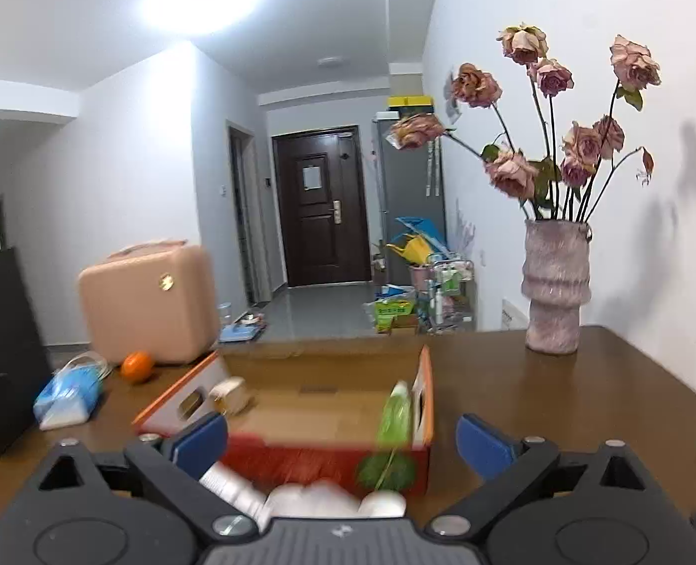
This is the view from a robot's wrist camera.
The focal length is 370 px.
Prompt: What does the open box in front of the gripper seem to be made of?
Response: Cardboard

Prompt: distance from camera to the spot at x=243, y=180? Report lengths in feet.
Response: 13.3

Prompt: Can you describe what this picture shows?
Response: A gripper faces an open box on a brown table, with a pink case and a vase of dried-looking roses nearby and a dark door in the background.

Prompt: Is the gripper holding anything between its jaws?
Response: No, nothing

Prompt: In this photo, does the table at x=567, y=394 lie less than 0.9 ft from the point the shot was taken from? Yes or no?
Response: No.

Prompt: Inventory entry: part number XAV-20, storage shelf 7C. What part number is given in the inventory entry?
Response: The part number is XAV-20.

